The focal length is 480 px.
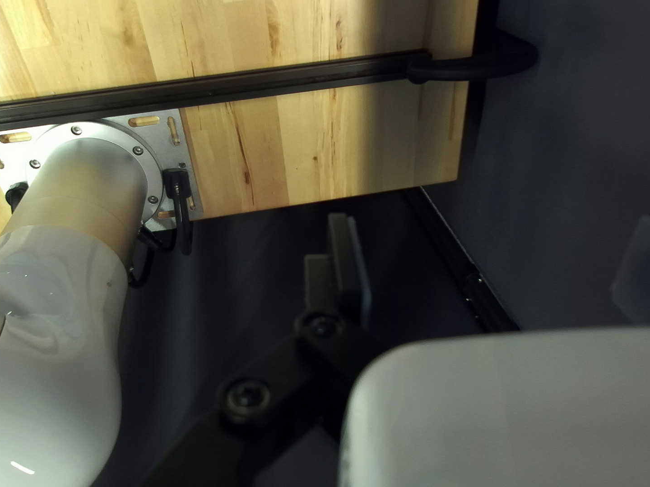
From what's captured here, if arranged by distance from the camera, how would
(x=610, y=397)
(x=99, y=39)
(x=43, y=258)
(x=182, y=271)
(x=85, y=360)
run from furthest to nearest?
(x=182, y=271)
(x=99, y=39)
(x=43, y=258)
(x=85, y=360)
(x=610, y=397)

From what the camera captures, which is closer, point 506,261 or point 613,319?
point 613,319

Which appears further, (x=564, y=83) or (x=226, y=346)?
(x=226, y=346)

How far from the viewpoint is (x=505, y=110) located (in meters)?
0.54

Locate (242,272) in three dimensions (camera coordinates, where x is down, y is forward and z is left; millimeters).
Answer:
(43, 717, 125)

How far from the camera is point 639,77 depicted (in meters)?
0.38

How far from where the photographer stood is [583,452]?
0.06m

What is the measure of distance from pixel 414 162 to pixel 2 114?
15.63 inches

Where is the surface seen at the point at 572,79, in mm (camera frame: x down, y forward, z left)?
(-146, 440, -219)

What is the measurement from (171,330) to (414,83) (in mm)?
441

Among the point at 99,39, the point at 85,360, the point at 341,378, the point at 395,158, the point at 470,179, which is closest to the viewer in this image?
the point at 341,378

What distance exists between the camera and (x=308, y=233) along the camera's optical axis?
0.77 m

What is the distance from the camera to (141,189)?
1.388 ft

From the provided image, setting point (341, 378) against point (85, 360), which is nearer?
point (341, 378)

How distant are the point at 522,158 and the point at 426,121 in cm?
11.7

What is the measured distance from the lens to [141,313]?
667 millimetres

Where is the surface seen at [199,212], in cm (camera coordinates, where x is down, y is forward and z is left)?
(-3.4, 50.8, 13.5)

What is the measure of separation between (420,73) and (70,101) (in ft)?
1.02

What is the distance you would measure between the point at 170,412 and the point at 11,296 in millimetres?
335

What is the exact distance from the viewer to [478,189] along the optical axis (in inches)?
24.64

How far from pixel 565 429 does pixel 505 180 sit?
0.54 metres

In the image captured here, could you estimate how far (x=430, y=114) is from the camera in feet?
1.60

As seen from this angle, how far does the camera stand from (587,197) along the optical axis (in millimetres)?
452
